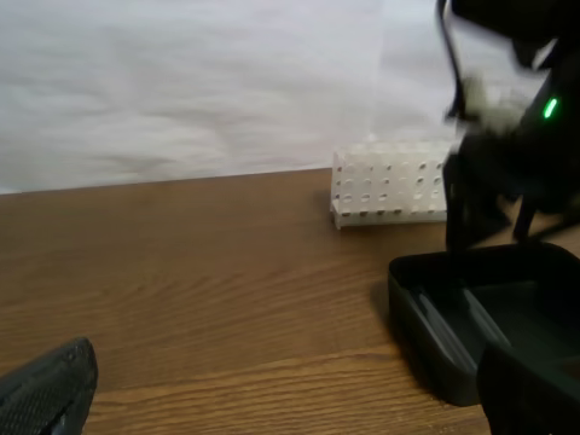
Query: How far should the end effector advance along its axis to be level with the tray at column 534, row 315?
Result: Estimated 21.3cm.
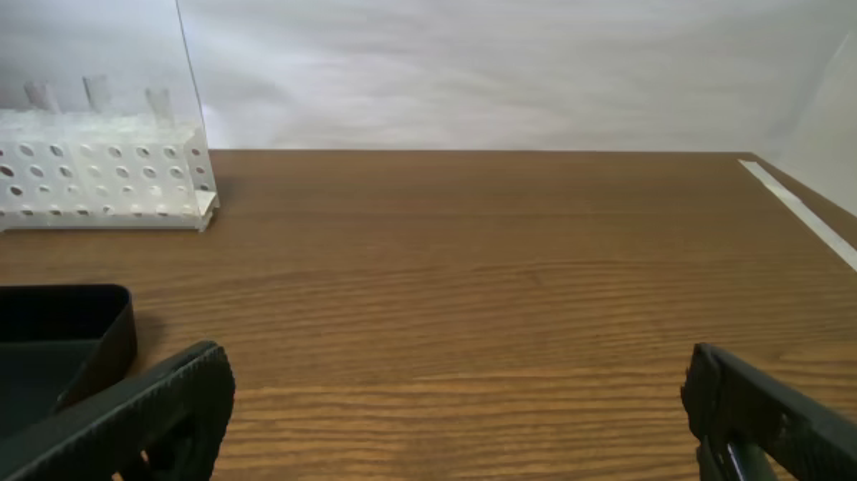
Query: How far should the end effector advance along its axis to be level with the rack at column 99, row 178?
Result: Estimated 26.9cm.
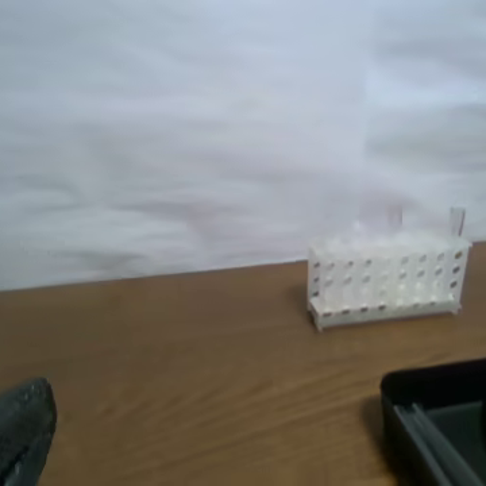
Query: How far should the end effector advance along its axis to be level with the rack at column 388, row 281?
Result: Estimated 35.6cm.
